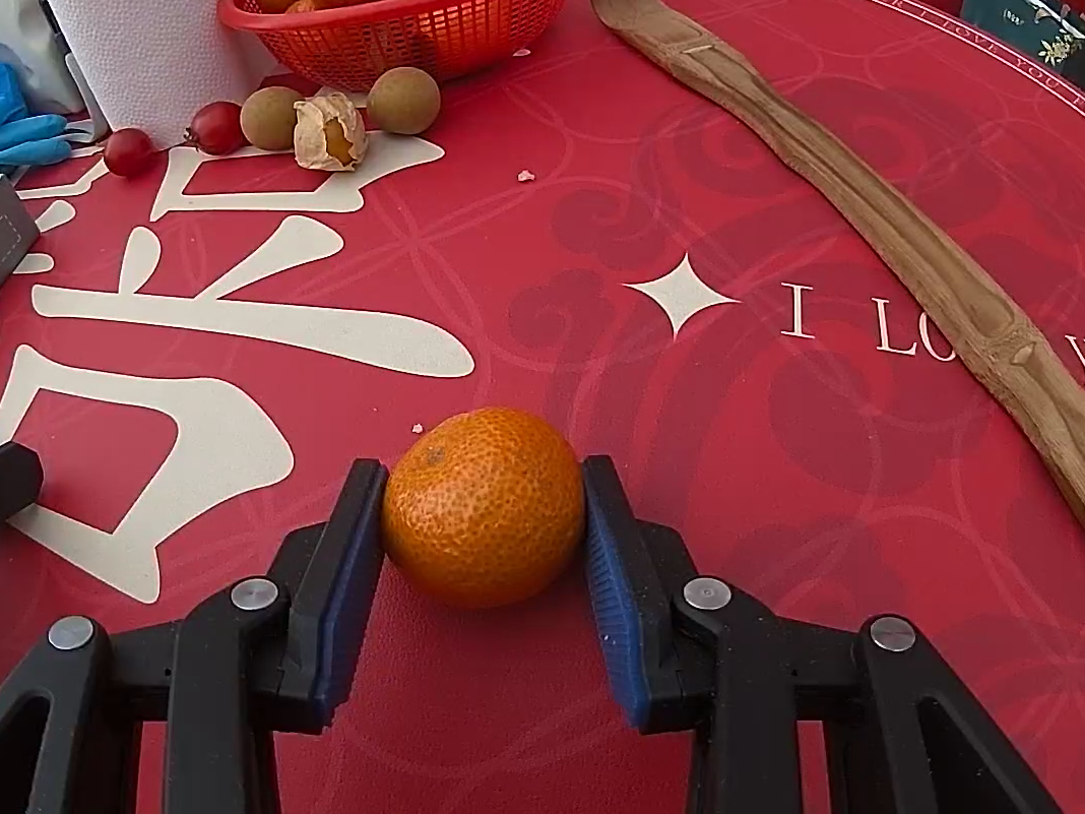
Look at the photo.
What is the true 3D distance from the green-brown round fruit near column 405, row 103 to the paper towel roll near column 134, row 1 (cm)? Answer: around 12.5 cm
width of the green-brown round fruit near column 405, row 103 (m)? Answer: around 0.025 m
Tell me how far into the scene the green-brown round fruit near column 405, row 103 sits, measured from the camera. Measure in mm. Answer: around 208 mm
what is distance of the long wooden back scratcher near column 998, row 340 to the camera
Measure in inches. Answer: around 4.8 in
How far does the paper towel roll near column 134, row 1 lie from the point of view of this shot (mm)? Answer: around 201 mm
